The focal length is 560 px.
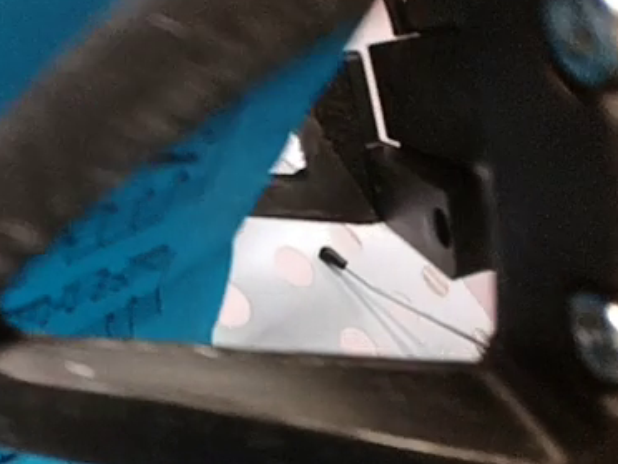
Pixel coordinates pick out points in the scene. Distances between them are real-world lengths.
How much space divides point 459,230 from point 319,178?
0.175 feet

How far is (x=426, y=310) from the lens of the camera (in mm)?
264

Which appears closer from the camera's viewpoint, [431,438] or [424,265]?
[431,438]

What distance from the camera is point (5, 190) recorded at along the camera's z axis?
3.5 centimetres

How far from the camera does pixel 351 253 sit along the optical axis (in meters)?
0.26

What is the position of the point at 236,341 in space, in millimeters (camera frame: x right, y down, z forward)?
(-25, 38, 190)

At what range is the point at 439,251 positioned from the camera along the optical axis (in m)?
0.11

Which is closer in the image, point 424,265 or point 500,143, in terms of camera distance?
point 500,143

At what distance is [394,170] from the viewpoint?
0.12 m

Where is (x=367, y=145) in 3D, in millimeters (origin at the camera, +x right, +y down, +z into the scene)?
(15, -22, 144)

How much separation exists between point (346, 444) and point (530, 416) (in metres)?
0.02

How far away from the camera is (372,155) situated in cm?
13.9

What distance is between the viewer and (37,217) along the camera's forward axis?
3.5cm

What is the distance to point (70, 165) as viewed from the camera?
3.4 cm

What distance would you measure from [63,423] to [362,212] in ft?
0.38

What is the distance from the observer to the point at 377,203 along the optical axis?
0.14 metres

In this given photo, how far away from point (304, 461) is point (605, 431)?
25mm

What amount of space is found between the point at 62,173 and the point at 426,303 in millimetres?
247

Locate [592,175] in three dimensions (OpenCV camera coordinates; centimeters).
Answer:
(1.9, -0.4, 3.5)

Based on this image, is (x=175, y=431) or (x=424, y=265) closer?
(x=175, y=431)
